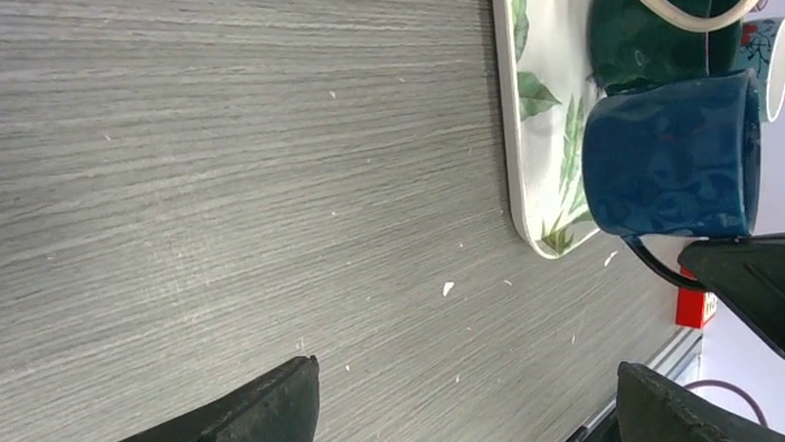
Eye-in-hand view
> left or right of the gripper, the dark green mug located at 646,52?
right
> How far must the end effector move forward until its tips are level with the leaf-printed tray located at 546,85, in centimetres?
26.6 centimetres
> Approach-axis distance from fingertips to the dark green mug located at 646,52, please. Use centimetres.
29.1 centimetres
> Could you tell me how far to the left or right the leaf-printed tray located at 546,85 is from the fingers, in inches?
right by 2.0 inches
